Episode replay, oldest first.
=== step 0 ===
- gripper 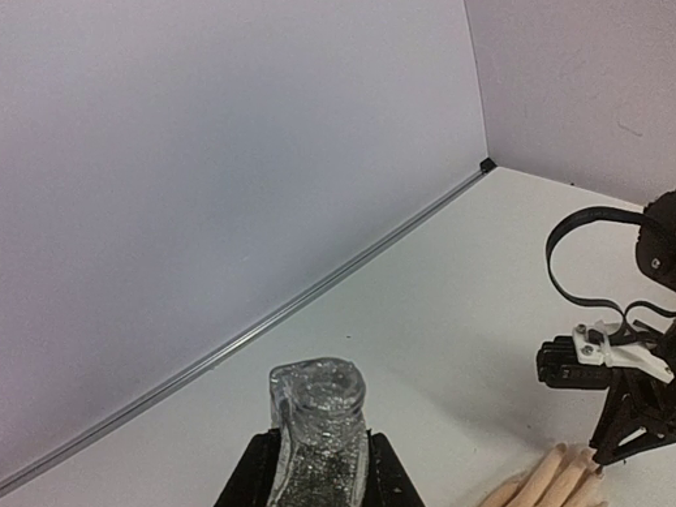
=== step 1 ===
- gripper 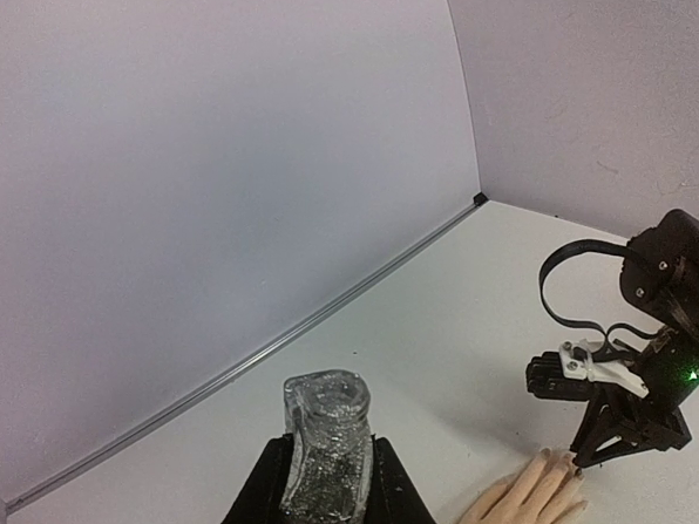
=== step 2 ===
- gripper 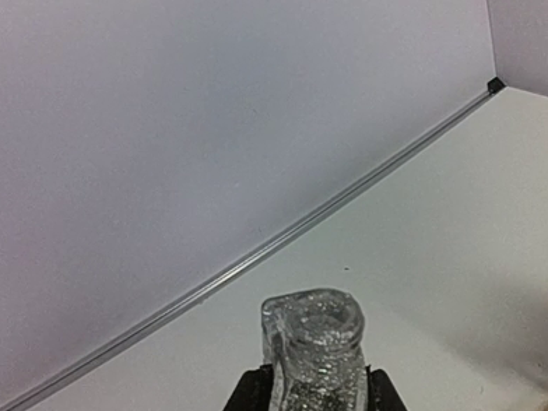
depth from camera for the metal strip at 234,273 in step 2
Around 633 millimeters.
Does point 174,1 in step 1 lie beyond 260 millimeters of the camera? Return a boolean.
true
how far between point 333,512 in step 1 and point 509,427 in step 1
Straight line: 397 millimeters.
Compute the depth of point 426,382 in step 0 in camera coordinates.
The camera is 474 millimeters from point 426,382 in step 0.
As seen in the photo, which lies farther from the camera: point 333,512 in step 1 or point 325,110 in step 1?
Point 325,110 in step 1 is the more distant one.
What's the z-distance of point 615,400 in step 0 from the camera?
Close to 292 millimeters.
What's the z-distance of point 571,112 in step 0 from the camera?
Maybe 656 millimeters.
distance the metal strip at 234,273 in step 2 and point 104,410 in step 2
That's roughly 247 millimeters.
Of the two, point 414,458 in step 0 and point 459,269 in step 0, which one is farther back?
Point 459,269 in step 0 is further away.
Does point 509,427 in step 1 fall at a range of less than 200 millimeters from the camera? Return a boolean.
false
